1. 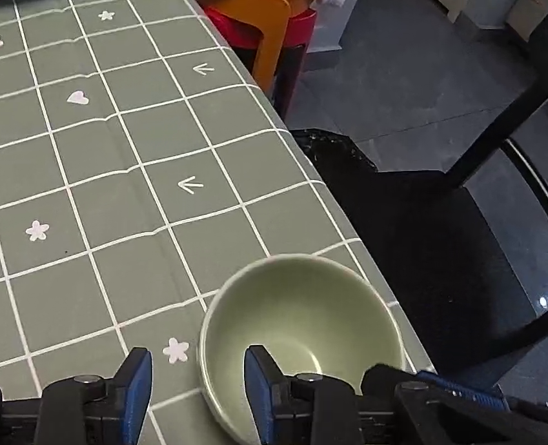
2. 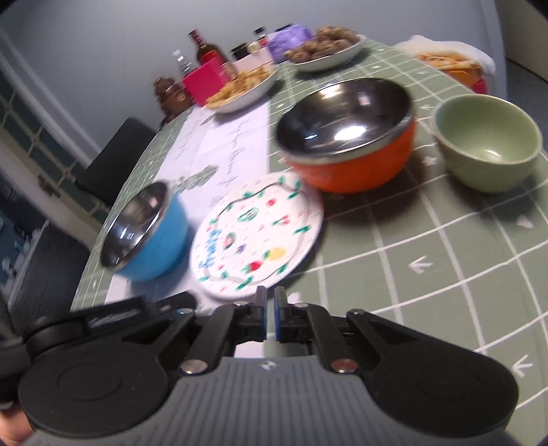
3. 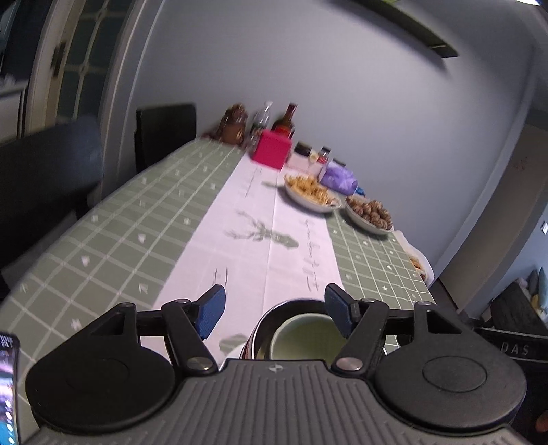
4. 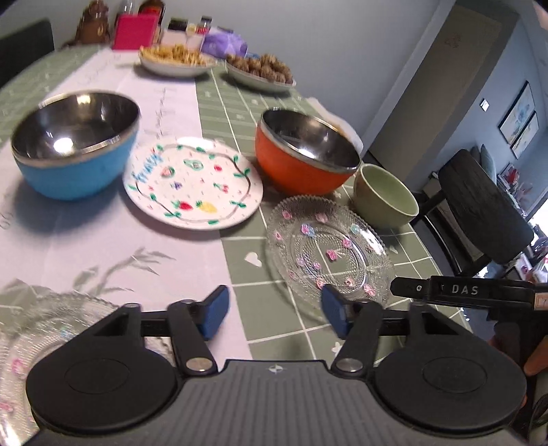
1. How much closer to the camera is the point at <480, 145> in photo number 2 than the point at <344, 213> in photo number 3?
0.676 meters
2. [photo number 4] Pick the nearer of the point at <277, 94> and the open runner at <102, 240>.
The open runner at <102, 240>
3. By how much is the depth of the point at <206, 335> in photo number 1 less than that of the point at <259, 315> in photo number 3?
0.149 meters
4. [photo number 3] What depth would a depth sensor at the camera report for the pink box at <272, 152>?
0.930 meters
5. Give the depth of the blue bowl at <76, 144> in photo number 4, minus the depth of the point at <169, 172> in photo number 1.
-0.117 meters
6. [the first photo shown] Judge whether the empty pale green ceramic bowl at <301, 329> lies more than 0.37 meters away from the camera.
No
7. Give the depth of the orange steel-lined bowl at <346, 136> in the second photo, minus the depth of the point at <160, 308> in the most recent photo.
0.071 meters
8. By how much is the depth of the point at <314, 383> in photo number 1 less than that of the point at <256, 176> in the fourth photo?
0.184 meters
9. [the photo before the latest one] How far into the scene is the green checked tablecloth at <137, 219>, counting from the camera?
0.416 meters
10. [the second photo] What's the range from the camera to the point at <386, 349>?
0.060 meters
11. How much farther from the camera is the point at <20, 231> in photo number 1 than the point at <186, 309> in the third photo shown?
0.154 meters
